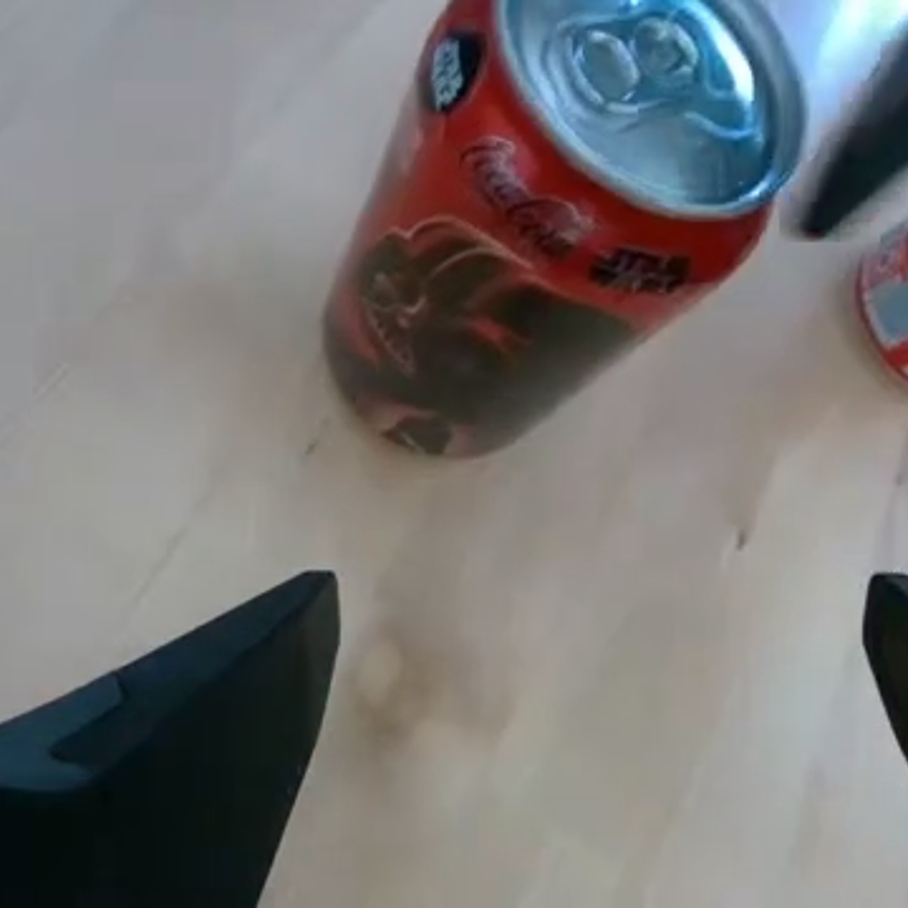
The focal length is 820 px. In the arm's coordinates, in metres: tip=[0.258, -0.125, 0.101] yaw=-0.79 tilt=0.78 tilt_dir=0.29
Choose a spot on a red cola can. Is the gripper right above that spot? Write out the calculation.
Red cola can: pixel (599, 142)
Going straight down, the gripper lands at: (381, 662)
Gap right in the image ≈ -0.005 m (measured parallel to the ground, though from here the point appears right of the landing spot)
Gap up in the image ≈ 0.063 m
Image right, in the arm's axes = (cos(yaw), sin(yaw)) = (cos(-0.79), sin(-0.79)) = (0.704, -0.710)
Image up, in the arm's axes = (-sin(yaw), cos(yaw)) = (0.710, 0.704)
Move = gap right × image right + gap up × image up = -0.005 × (0.704, -0.710) + 0.063 × (0.710, 0.704) = (0.041, 0.048) m
Target = tip + move = (0.258, -0.125) + (0.041, 0.048) = (0.299, -0.077) m
Distance to move = √(0.041² + 0.048²) = 0.063 m
Lined up (within 0.02 m)? 0.063 ≥ 0.02, so no
